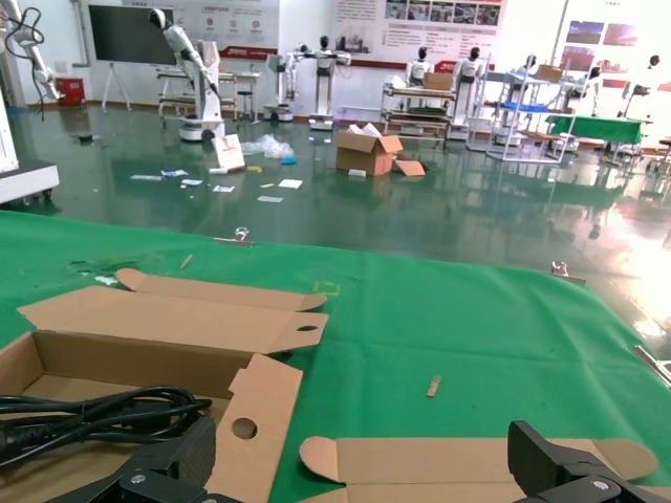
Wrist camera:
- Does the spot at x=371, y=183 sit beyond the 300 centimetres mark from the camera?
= yes
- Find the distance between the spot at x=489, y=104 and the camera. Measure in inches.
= 209.7
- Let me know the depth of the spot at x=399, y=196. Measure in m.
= 3.779
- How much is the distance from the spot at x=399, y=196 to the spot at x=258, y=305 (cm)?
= 333.3
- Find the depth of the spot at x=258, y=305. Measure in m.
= 0.573
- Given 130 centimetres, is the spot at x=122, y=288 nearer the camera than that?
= yes
